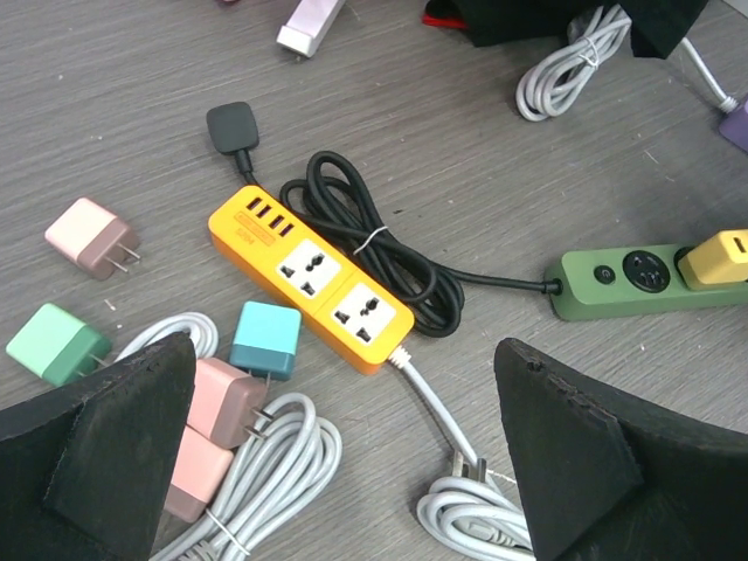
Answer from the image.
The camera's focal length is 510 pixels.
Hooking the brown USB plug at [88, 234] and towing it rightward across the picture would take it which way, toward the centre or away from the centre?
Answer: toward the centre
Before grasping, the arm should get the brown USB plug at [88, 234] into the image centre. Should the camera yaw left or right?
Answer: left
